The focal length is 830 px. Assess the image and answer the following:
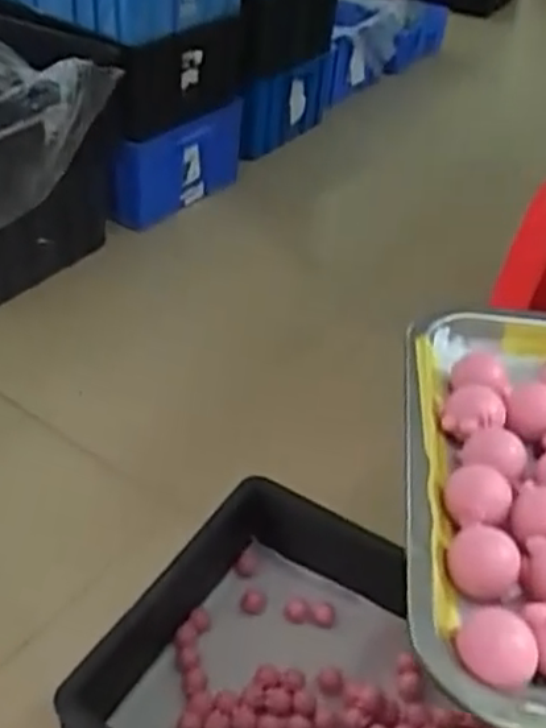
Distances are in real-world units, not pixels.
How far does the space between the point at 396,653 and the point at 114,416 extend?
1210 mm

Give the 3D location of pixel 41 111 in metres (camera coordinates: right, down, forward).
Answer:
(-0.417, -0.455, 1.468)

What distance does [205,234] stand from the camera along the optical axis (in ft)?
6.816

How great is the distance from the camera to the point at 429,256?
198.1 cm

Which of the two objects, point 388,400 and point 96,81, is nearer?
point 96,81

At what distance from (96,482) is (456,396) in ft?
3.512

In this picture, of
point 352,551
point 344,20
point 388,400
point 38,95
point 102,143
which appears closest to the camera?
point 352,551

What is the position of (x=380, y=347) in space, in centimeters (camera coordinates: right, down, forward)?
(25.0, -3.9, 197.6)

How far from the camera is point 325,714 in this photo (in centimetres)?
97.5

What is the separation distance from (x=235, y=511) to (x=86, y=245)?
0.869 m

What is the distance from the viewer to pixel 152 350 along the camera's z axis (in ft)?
6.868

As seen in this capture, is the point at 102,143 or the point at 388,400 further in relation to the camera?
the point at 388,400

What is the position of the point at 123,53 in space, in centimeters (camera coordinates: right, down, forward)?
(-30.1, -62.2, 164.3)

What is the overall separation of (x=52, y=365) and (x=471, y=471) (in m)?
1.848

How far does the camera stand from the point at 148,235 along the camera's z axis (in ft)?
6.675

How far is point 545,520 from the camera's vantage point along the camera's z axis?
0.378m

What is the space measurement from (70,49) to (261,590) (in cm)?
108.2

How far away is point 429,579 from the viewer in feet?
1.144

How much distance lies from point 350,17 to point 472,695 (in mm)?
2405

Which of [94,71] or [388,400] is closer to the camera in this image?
[94,71]

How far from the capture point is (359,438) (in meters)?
1.957

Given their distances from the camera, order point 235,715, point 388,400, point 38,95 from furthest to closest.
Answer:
point 388,400 → point 38,95 → point 235,715

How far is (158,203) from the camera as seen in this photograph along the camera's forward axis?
202.0cm
